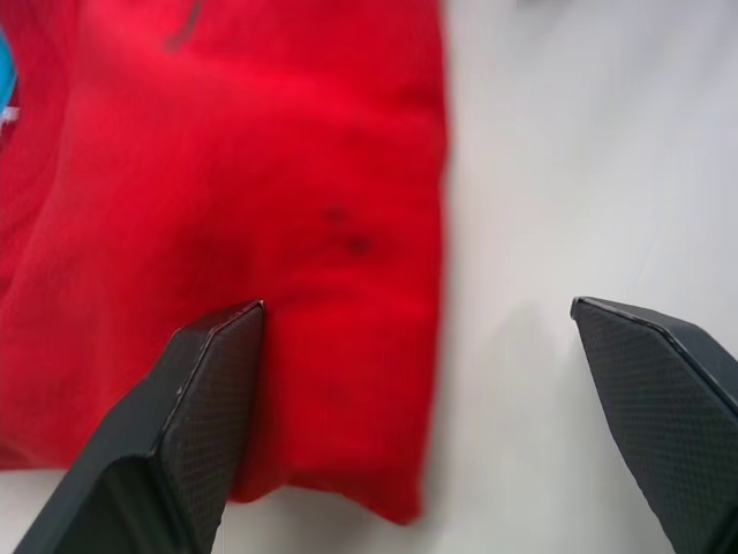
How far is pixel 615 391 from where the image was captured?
8.4cm

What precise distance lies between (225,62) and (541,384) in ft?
0.37

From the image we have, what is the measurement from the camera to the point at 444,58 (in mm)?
155

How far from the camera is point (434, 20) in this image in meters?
0.13

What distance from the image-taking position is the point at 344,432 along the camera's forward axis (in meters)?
0.09

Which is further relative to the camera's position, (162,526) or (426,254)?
(426,254)

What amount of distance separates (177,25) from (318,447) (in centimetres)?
12.0

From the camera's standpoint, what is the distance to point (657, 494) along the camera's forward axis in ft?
0.24

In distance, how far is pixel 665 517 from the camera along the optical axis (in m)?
0.07

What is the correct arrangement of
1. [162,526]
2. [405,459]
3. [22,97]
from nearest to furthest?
[162,526] → [405,459] → [22,97]

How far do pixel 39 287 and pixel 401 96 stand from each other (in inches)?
4.06

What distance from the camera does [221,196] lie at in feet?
0.34

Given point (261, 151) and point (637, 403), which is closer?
point (637, 403)

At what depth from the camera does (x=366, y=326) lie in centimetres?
9.5

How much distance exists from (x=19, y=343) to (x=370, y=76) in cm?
11.0

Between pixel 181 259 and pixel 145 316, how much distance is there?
0.048ft

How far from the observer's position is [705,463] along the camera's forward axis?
0.06m

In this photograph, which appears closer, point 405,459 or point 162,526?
point 162,526

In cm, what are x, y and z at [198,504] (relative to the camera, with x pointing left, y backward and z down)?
(2.4, -6.4, 3.3)

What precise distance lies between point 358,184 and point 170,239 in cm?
4.4

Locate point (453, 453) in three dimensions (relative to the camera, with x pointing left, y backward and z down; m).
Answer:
(-0.018, -0.097, 0.038)

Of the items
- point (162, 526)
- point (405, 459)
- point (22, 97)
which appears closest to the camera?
point (162, 526)

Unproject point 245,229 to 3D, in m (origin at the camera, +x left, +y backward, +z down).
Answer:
(0.028, -0.103, -0.010)
